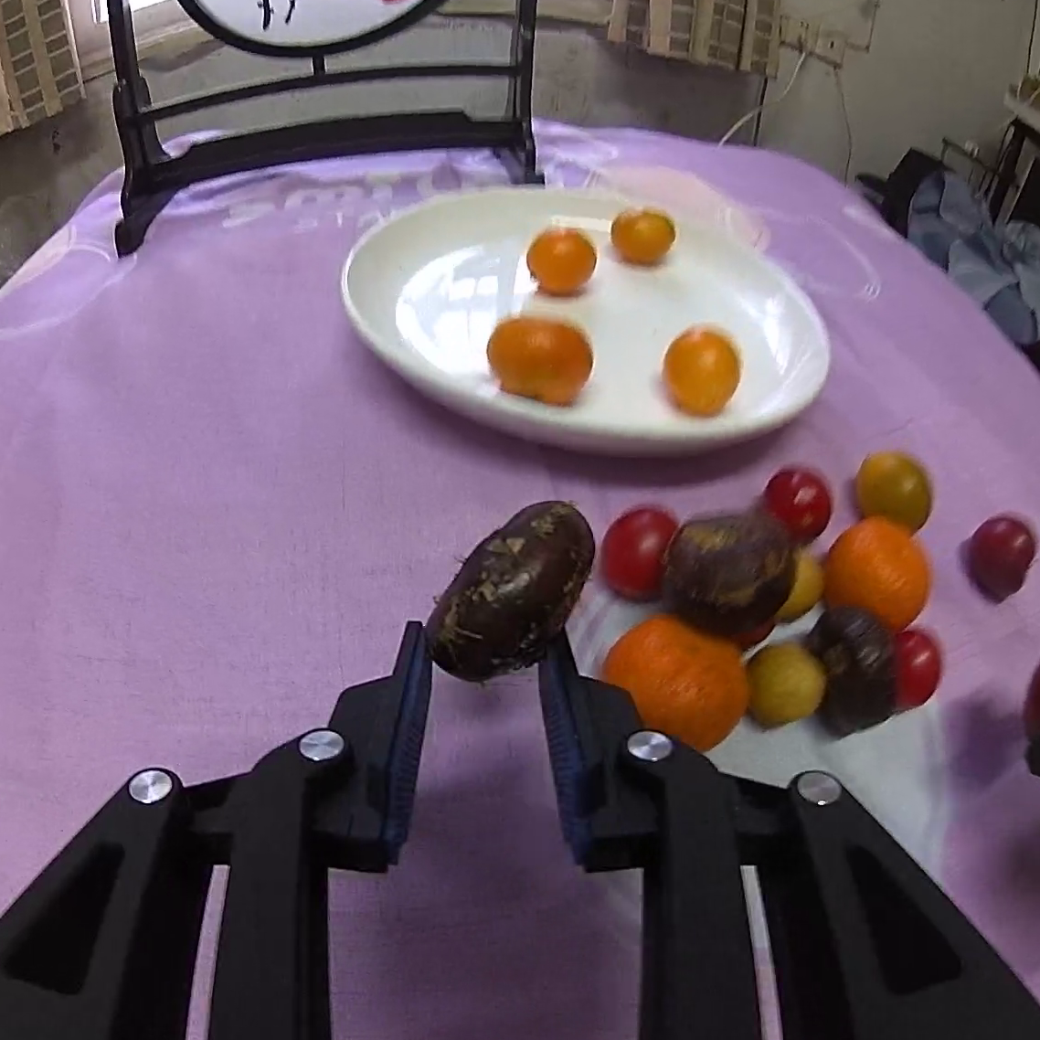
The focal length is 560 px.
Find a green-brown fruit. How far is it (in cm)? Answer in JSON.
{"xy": [518, 587], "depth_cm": 9.9}
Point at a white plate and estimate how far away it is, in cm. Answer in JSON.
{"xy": [437, 273], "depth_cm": 30.9}
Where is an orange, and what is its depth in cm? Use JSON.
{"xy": [685, 685], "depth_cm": 13.8}
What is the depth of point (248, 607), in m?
0.182
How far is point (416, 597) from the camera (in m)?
0.189
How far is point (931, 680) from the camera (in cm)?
14.5
